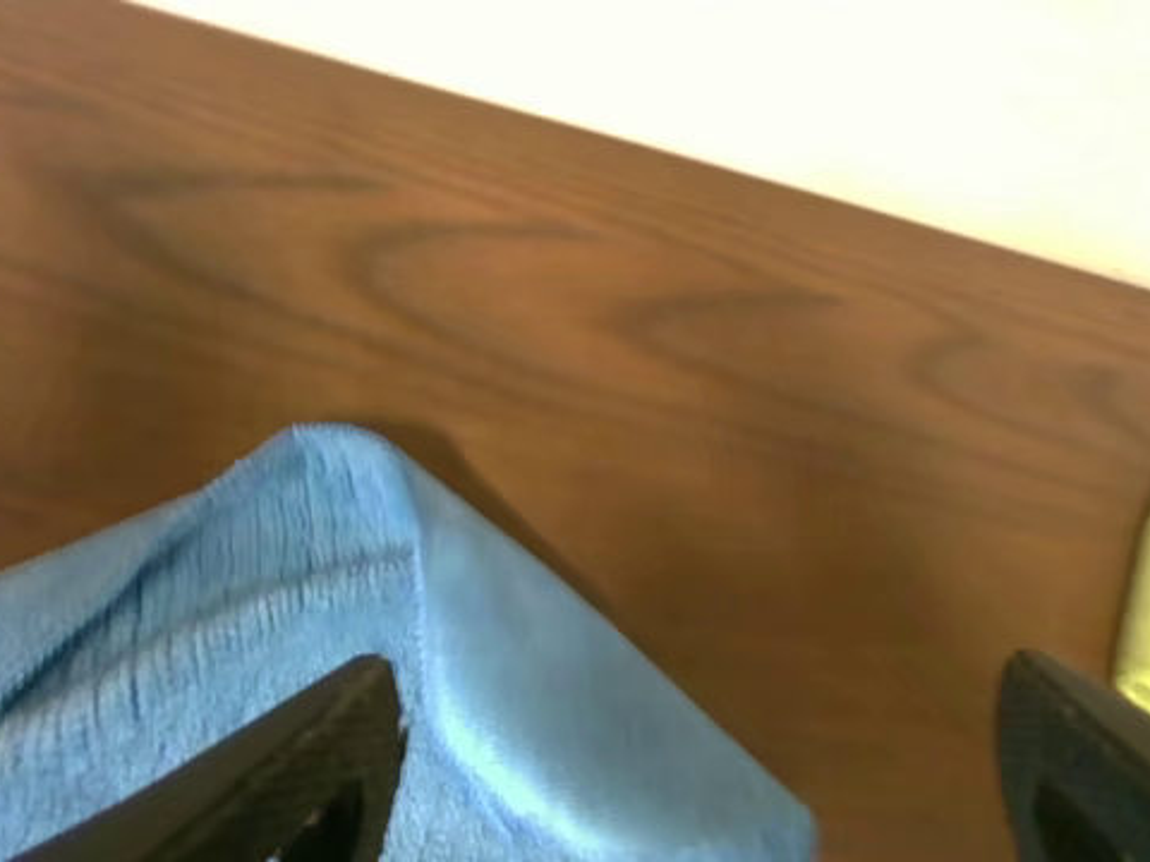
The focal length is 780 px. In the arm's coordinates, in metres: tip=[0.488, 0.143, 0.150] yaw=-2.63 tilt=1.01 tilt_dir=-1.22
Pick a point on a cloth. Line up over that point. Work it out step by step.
Cloth: at (116, 650)
Going straight down, the gripper lands at: (563, 816)
Error right in the image ≈ -0.119 m
Error up in the image ≈ 0.035 m
Image right, in the arm's axes = (cos(yaw), sin(yaw)) = (cos(-2.63), sin(-2.63)) = (-0.872, -0.490)
Image up, in the arm's axes = (-sin(yaw), cos(yaw)) = (0.490, -0.872)
Move = error right × image right + error up × image up = -0.119 × (-0.872, -0.490) + 0.035 × (0.490, -0.872) = (0.121, 0.028) m
Goal = tip + move = (0.488, 0.143) + (0.121, 0.028) = (0.609, 0.171) m
Distance to move = √(0.121² + 0.028²) = 0.124 m
Lined up already (within 0.02 m)? 0.124 ≥ 0.02, so no
